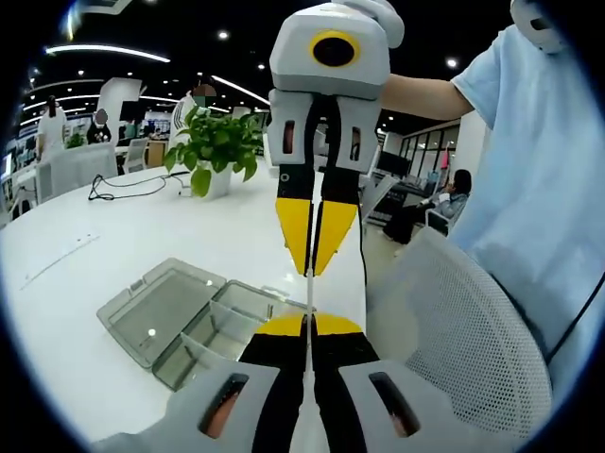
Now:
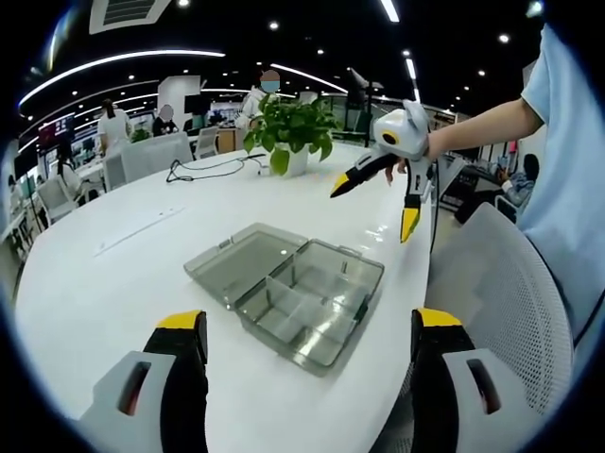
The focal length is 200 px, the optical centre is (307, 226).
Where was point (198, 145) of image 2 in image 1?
[127, 157]
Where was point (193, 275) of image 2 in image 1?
[107, 324]
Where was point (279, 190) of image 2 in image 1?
[198, 214]
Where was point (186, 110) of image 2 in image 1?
[121, 118]
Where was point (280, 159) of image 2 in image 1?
[201, 180]
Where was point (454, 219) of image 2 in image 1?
[383, 234]
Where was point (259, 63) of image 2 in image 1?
[200, 74]
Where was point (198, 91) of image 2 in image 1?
[137, 97]
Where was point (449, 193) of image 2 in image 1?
[377, 209]
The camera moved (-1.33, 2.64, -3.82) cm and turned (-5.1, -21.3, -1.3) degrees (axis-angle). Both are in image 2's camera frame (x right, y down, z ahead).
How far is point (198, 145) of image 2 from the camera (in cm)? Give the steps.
Same point in image 1: (127, 157)
Lens distortion: too large to triangulate
Depth ≈ 229.5 cm
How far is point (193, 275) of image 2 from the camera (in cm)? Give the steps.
Same point in image 1: (107, 324)
Lens distortion: too large to triangulate
Depth ≈ 23.2 cm
